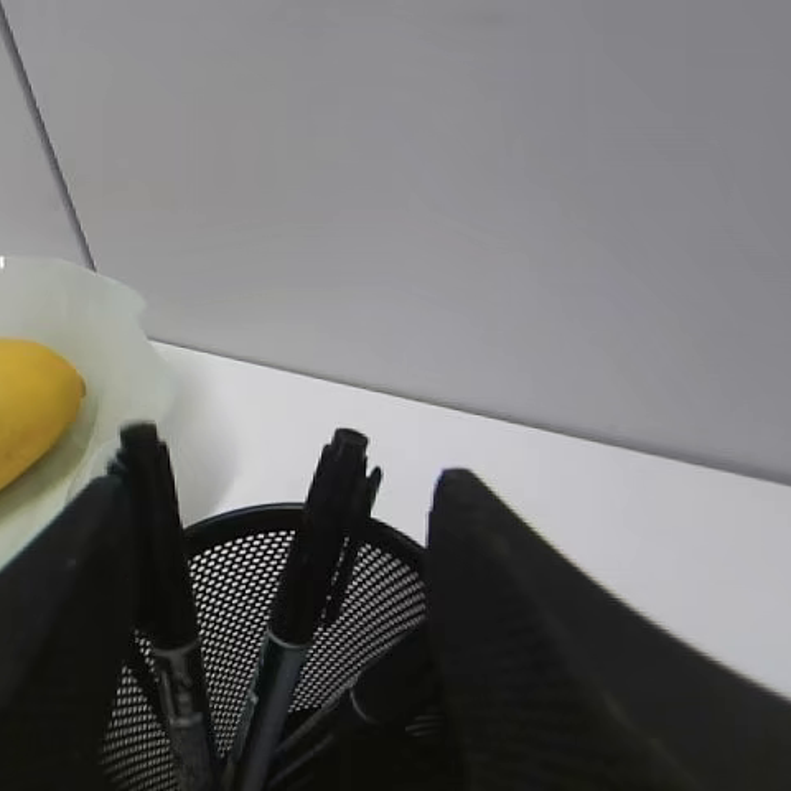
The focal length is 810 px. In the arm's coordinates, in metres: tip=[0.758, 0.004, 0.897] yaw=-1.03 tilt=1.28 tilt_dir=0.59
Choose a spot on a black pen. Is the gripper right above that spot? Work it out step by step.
Black pen: pixel (322, 556)
Going straight down, the gripper lands at: (336, 756)
Offset right in the image ≈ 0.003 m
Offset up in the image ≈ 0.023 m
Image right, in the arm's axes = (cos(yaw), sin(yaw)) = (cos(-1.03), sin(-1.03)) = (0.515, -0.857)
Image up, in the arm's axes = (-sin(yaw), cos(yaw)) = (0.857, 0.515)
Move = offset right × image right + offset up × image up = 0.003 × (0.515, -0.857) + 0.023 × (0.857, 0.515) = (0.021, 0.009) m
New position = tip + move = (0.758, 0.004) + (0.021, 0.009) = (0.779, 0.013) m
Distance to move = √(0.021² + 0.009²) = 0.023 m
Lined up (within 0.02 m)? 0.023 ≥ 0.02, so no
